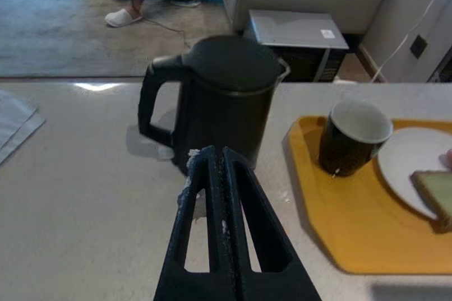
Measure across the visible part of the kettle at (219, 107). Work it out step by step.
Actual span ≈ 17.5 cm
Opposite edges: (144, 79), (265, 124)
Span in pixels = √((265 − 144)² + (124 − 79)²) = 129 px
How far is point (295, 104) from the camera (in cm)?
69.9
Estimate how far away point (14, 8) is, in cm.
232.3
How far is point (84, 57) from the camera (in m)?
2.06
